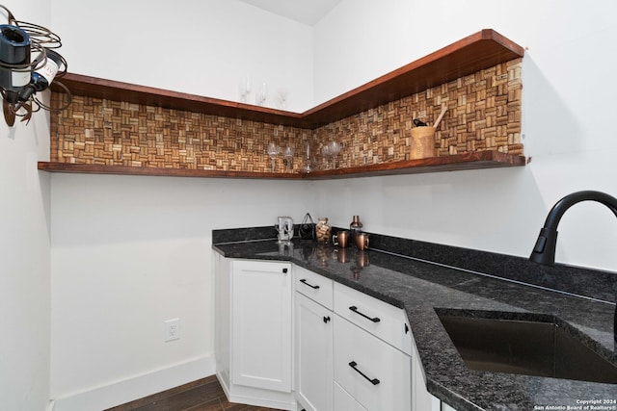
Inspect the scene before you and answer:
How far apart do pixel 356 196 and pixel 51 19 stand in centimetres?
209

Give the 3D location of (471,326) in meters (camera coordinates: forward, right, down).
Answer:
(1.00, 0.54, 0.40)

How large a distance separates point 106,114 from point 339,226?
172 centimetres

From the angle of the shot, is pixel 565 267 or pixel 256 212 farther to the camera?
pixel 256 212

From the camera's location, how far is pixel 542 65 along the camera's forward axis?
1.24 m

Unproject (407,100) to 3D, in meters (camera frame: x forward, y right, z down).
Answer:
(1.79, 0.58, -0.62)

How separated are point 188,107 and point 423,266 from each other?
1750mm

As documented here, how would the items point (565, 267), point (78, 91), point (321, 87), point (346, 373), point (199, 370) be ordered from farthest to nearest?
point (321, 87)
point (199, 370)
point (78, 91)
point (346, 373)
point (565, 267)

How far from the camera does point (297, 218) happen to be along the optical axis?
2578 millimetres

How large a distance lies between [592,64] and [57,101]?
250 cm

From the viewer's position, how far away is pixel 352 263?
66.4 inches

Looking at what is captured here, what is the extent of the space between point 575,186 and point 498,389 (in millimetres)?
955

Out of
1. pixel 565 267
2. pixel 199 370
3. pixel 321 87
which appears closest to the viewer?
pixel 565 267

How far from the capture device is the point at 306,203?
2.62 metres

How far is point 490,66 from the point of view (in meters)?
1.39

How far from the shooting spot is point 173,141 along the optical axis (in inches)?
80.5

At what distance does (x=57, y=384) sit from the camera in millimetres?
1724

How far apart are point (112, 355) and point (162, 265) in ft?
1.95

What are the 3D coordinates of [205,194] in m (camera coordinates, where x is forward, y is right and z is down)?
(2.17, -0.73, -0.08)

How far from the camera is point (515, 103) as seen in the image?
4.30ft

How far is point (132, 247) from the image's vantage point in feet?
6.35

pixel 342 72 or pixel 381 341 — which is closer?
pixel 381 341
